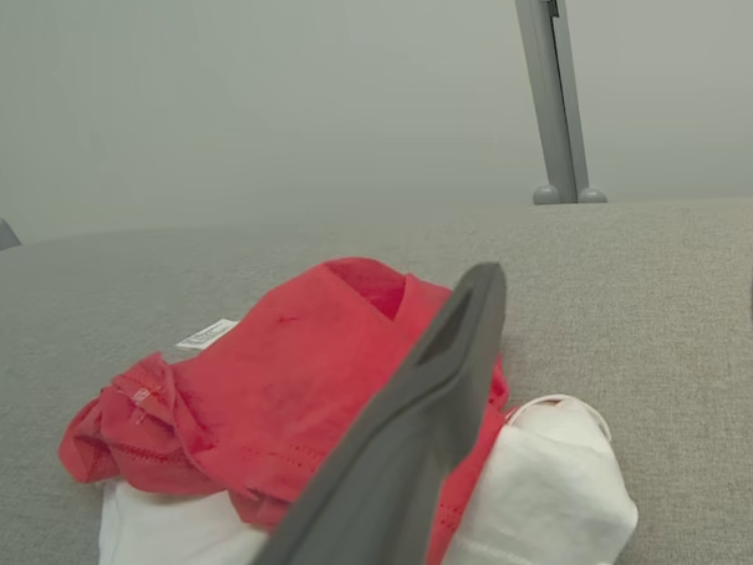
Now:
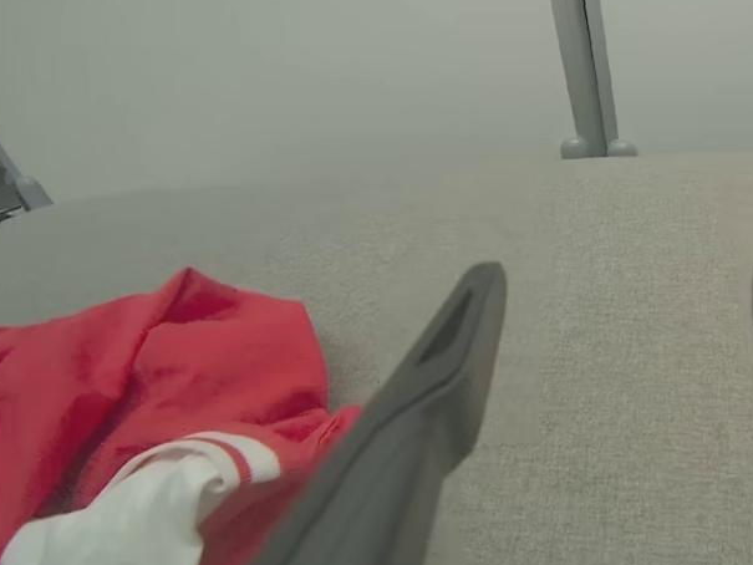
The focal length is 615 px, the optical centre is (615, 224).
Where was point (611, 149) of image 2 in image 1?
[582, 197]
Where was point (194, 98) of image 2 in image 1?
[173, 142]
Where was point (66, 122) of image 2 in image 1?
[41, 162]
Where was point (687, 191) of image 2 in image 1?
[649, 234]
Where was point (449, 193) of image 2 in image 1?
[425, 235]
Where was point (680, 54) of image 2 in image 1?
[647, 108]
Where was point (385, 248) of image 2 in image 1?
hidden
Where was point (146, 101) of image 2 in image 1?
[124, 143]
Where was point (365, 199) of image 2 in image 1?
[343, 240]
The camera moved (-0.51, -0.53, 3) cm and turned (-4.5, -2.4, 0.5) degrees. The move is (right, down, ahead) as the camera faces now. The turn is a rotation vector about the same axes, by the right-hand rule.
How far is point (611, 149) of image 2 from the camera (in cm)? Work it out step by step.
In image 1: (582, 197)
Lens distortion: small
With the camera's turn undone = (582, 197) rotated by (4.5, 2.4, -0.5) degrees = (607, 149)
Parallax in x = 607 − 611 = -4 px, too small to triangulate
Depth ≈ 80.9 cm
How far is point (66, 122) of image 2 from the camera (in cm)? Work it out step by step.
In image 1: (41, 162)
Lens distortion: too large to triangulate
Depth ≈ 95.2 cm
